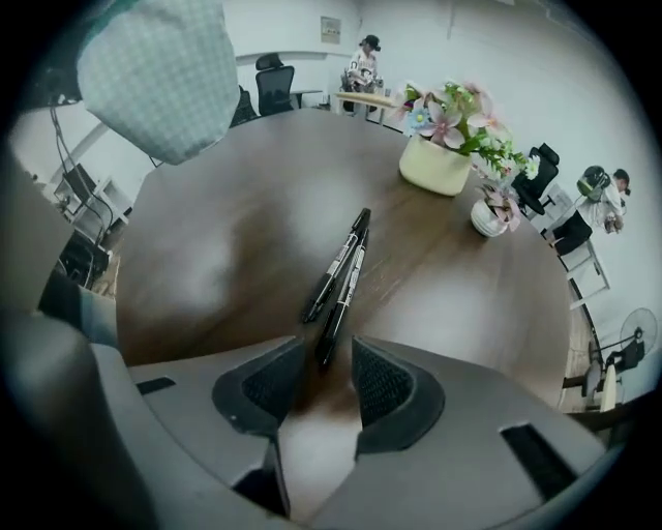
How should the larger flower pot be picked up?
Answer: Grip the pot, not the flowers.
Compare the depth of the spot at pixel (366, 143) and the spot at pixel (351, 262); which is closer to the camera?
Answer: The spot at pixel (351, 262).
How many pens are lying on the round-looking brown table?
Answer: There are two pens on the table.
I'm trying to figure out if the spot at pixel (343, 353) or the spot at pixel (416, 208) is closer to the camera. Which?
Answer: The spot at pixel (343, 353).
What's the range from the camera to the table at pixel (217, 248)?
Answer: 170 mm.
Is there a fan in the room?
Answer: Yes, on the right side.
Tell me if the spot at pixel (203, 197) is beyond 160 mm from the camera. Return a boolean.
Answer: True
